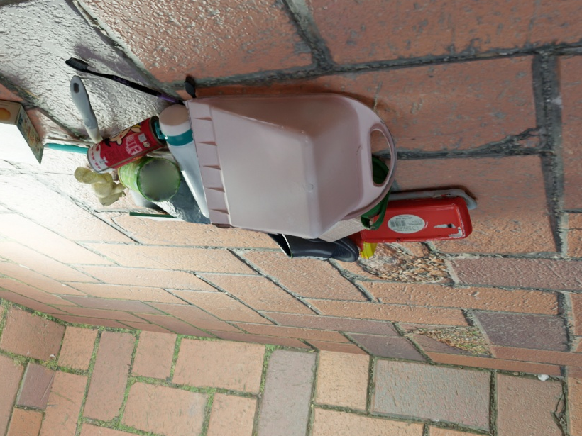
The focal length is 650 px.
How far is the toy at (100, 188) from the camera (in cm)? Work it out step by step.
Opposite edges: (78, 167), (114, 203)
True size parallel to the image plane ≈ 10.3 cm
Apparent size = √((114 - 78)² + (203 - 167)²) = 51 px
Depth = focal length × true size / apparent size = 650 × 10.3 / 51 = 131.3 cm
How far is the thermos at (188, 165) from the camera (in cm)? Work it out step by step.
Opposite edges: (182, 104), (205, 216)
True size parallel to the image plane ≈ 18.8 cm
Apparent size = √((205 - 182)² + (216 - 104)²) = 114 px
Depth = focal length × true size / apparent size = 650 × 18.8 / 114 = 107.2 cm
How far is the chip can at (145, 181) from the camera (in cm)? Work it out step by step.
Opposite edges: (118, 178), (181, 178)
True size parallel to the image plane ≈ 10.8 cm
Apparent size = 181 - 118 = 63 px
Depth = focal length × true size / apparent size = 650 × 10.8 / 63 = 111.4 cm
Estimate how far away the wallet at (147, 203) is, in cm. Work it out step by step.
Opposite edges: (128, 190), (164, 212)
True size parallel to the image plane ≈ 9.0 cm
Apparent size = √((164 - 128)² + (212 - 190)²) = 42 px
Depth = focal length × true size / apparent size = 650 × 9.0 / 42 = 139.3 cm
